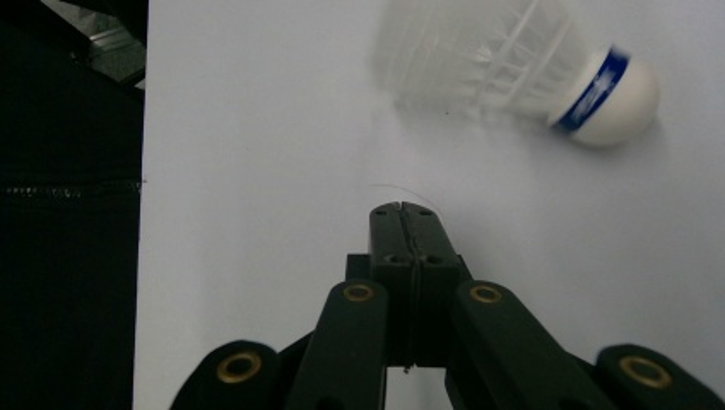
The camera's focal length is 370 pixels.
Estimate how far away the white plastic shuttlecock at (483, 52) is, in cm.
12.7
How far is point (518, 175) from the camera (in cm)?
12.1
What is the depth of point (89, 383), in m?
0.185
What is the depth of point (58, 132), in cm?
22.5
